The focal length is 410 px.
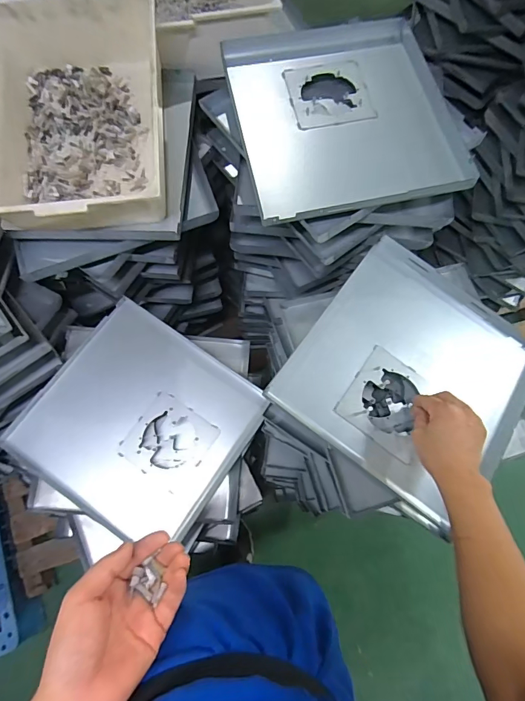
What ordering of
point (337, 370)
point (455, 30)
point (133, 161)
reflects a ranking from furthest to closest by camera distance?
point (455, 30) > point (133, 161) > point (337, 370)

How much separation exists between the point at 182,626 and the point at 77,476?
387mm

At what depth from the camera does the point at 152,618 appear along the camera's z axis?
0.357 metres

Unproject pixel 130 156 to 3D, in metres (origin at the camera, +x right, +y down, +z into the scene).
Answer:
(-0.220, -0.324, 0.678)

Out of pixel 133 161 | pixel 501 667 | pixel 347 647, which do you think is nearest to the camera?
pixel 501 667

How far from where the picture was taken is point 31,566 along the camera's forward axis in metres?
1.097

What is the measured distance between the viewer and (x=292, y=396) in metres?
0.573

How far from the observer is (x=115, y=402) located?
2.383ft

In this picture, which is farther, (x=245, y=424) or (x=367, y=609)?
(x=367, y=609)

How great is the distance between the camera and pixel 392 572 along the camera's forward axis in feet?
4.121

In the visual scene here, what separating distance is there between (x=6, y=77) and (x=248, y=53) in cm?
39.1

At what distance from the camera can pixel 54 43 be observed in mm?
673

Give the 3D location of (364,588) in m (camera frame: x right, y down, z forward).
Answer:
(0.309, 0.720, 1.231)

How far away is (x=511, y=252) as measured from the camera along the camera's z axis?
3.401 ft

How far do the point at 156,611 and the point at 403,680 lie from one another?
118.6cm

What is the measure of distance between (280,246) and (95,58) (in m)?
0.454

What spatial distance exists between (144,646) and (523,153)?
3.572 ft

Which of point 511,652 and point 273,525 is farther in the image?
point 273,525

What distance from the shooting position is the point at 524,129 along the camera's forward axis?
33.56 inches

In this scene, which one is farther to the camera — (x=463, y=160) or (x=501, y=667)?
(x=463, y=160)

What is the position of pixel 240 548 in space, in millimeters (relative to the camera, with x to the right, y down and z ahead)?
(-64, 578, 1183)

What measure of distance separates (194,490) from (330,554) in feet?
2.482

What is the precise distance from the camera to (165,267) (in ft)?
2.507
